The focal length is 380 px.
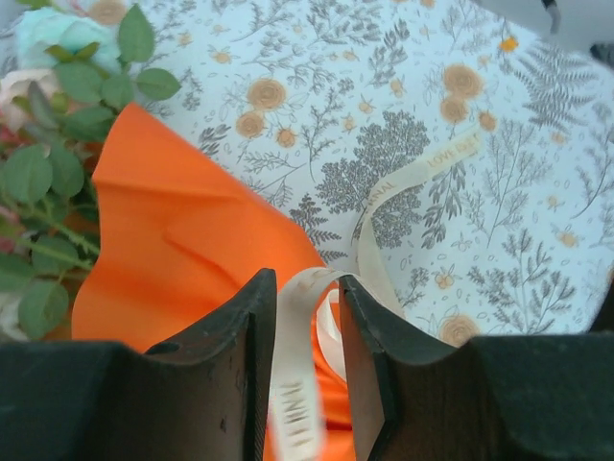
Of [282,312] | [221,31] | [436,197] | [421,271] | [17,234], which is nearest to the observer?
[282,312]

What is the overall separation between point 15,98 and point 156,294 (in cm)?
19.5

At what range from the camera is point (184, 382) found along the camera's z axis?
0.046 m

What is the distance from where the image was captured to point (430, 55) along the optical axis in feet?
1.413

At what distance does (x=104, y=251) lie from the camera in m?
0.276

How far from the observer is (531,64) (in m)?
0.439

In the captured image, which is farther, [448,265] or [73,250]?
[448,265]

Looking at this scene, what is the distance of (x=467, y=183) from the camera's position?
0.382 m

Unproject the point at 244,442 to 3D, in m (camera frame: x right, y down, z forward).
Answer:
(-0.012, 0.043, 0.076)

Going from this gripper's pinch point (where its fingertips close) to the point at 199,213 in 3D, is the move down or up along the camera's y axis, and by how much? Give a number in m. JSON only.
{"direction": "up", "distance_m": 0.032}

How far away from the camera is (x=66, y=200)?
29.4cm

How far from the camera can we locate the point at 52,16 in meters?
0.324

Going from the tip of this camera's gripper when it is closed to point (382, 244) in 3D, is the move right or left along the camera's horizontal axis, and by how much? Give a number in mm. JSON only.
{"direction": "right", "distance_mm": 73}

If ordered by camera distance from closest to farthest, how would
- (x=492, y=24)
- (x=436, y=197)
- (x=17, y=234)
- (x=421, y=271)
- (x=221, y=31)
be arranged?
(x=17, y=234) → (x=421, y=271) → (x=436, y=197) → (x=221, y=31) → (x=492, y=24)

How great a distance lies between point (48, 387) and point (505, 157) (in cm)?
44.4

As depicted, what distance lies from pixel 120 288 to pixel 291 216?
15.8 centimetres

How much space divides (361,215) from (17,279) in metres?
0.279

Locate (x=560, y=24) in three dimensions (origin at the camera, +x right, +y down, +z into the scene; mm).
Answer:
(344, -276, 497)

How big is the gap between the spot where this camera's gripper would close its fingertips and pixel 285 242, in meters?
0.124

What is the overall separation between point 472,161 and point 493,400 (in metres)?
0.404

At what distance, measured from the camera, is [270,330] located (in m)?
0.116

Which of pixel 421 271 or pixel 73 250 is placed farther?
pixel 421 271

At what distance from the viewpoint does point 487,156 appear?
39.4 centimetres

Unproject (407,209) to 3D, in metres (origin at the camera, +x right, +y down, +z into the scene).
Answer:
(0.102, -0.021, 0.368)

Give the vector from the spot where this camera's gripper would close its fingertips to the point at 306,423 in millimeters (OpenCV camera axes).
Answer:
(0, 73, 30)

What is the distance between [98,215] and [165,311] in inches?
4.20
